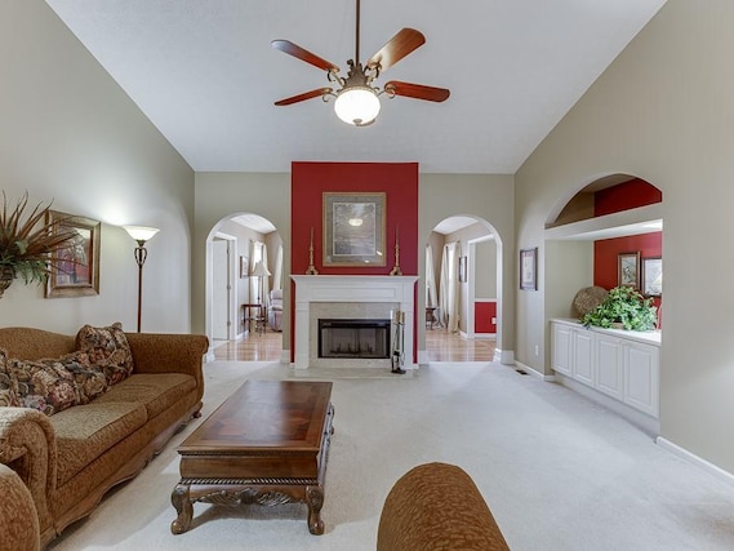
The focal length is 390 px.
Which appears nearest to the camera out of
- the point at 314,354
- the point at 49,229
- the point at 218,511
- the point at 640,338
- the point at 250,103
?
the point at 218,511

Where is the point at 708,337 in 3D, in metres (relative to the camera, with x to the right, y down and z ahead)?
(2.42, 0.44, 2.88)

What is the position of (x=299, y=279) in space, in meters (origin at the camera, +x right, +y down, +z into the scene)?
(-0.95, 0.05, 5.44)

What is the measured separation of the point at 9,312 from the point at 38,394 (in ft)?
2.67

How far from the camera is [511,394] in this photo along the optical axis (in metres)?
4.53

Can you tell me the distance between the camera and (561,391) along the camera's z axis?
4.66 meters

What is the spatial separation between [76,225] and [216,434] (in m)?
2.43

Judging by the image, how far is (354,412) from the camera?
384 cm

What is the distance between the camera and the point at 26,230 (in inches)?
102

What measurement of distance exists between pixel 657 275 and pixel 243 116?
493cm

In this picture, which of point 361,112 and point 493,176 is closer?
point 361,112

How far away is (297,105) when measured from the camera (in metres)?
4.48

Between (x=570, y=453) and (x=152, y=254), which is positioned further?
(x=152, y=254)

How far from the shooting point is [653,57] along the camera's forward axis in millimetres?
3395

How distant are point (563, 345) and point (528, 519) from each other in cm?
304

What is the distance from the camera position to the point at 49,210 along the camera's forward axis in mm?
3016

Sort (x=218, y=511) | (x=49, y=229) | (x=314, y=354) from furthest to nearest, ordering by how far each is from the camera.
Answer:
(x=314, y=354)
(x=49, y=229)
(x=218, y=511)

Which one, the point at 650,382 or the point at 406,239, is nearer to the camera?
the point at 650,382

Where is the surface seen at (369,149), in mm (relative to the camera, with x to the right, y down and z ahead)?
(28, -1736, 5368)

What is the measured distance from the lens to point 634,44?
11.9 ft

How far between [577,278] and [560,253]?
381 mm

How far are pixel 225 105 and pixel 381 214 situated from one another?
2.46 meters

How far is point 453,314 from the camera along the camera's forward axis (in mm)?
9322
